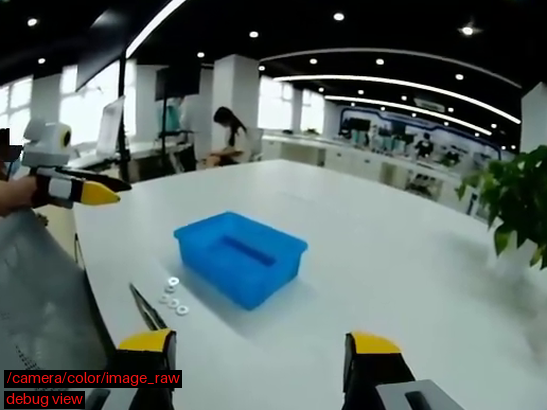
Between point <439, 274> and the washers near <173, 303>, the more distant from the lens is point <439, 274>.
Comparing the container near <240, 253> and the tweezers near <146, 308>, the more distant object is the container.
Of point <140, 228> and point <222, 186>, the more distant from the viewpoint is point <222, 186>.
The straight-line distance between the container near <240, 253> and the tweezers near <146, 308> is eighteen centimetres.
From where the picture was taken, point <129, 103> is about three hundred twenty-nine centimetres away.
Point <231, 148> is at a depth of two hundred forty-one centimetres.
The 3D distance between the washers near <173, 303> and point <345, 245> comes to thirty-three centimetres.
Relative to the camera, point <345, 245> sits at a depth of forty-two centimetres.
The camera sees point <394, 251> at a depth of forty-one centimetres.
